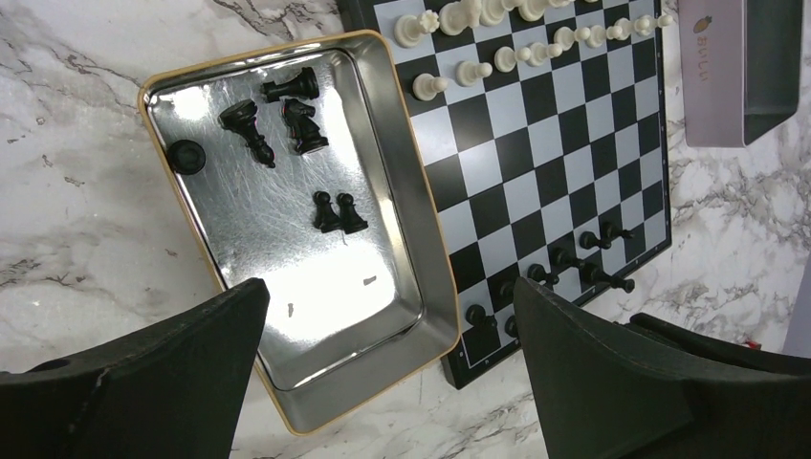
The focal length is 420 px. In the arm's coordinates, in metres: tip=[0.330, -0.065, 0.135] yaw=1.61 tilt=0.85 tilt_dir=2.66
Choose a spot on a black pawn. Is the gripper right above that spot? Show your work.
Black pawn: at (328, 220)
Going straight down, the gripper lands at: (300, 238)
Offset right in the image ≈ 0.014 m
Offset up in the image ≈ 0.010 m
Image right, in the arm's axes = (cos(yaw), sin(yaw)) = (cos(1.61), sin(1.61)) = (-0.039, 0.999)
Image up, in the arm's axes = (-sin(yaw), cos(yaw)) = (-0.999, -0.039)
Move = offset right * image right + offset up * image up = 0.014 * (-0.039, 0.999) + 0.010 * (-0.999, -0.039) = (-0.011, 0.014) m
New position = tip + move = (0.330, -0.065) + (-0.011, 0.014) = (0.319, -0.051) m
Distance to move = sqrt((-0.011)^2 + 0.014^2) = 0.018 m
Lined up (within 0.02 m)? 0.018 < 0.02, so yes
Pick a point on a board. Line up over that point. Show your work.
Board: at (541, 141)
Going straight down, the gripper lands at: (300, 238)
Offset right in the image ≈ 0.178 m
Offset up in the image ≈ 0.061 m
Image right, in the arm's axes = (cos(yaw), sin(yaw)) = (cos(1.61), sin(1.61)) = (-0.039, 0.999)
Image up, in the arm's axes = (-sin(yaw), cos(yaw)) = (-0.999, -0.039)
Move = offset right * image right + offset up * image up = 0.178 * (-0.039, 0.999) + 0.061 * (-0.999, -0.039) = (-0.068, 0.175) m
New position = tip + move = (0.330, -0.065) + (-0.068, 0.175) = (0.262, 0.110) m
Distance to move = sqrt((-0.068)^2 + 0.175^2) = 0.188 m
Lined up before moving (within 0.02 m)? 0.188 >= 0.02, so no
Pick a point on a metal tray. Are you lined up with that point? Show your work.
Metal tray: at (361, 322)
Going straight down, the gripper lands at: (300, 238)
Offset right in the image ≈ 0.040 m
Offset up in the image ≈ -0.062 m
Image right, in the arm's axes = (cos(yaw), sin(yaw)) = (cos(1.61), sin(1.61)) = (-0.039, 0.999)
Image up, in the arm's axes = (-sin(yaw), cos(yaw)) = (-0.999, -0.039)
Move = offset right * image right + offset up * image up = 0.040 * (-0.039, 0.999) + (-0.062) * (-0.999, -0.039) = (0.060, 0.042) m
New position = tip + move = (0.330, -0.065) + (0.060, 0.042) = (0.390, -0.023) m
Distance to move = sqrt(0.060^2 + 0.042^2) = 0.073 m
Lined up (within 0.02 m)? 0.073 >= 0.02, so no
